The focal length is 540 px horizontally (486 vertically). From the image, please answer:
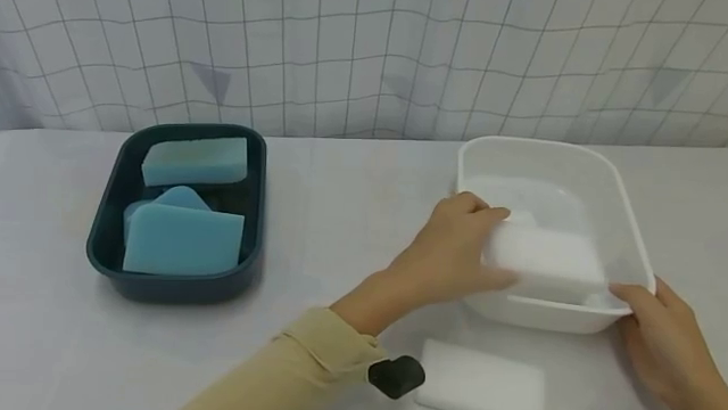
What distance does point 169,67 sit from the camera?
0.654m

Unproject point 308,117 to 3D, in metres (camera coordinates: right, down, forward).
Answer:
(-0.077, -0.132, 0.745)

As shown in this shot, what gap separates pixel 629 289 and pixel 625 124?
36.6cm

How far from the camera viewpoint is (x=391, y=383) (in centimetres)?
40.2

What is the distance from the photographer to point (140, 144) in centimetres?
56.5

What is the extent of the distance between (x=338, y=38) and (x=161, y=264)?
377 millimetres

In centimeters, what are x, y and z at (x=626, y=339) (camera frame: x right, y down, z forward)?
(23.3, 13.5, 53.3)

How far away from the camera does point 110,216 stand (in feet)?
1.626

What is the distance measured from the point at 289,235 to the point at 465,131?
12.31 inches

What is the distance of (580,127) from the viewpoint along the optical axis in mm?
772

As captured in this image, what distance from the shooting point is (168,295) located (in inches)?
19.61

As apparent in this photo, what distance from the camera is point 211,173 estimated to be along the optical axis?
0.528 metres

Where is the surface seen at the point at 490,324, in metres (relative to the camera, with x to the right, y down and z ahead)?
(0.118, 0.126, 0.545)

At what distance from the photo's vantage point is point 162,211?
0.476 m

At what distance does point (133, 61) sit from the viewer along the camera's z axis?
640mm
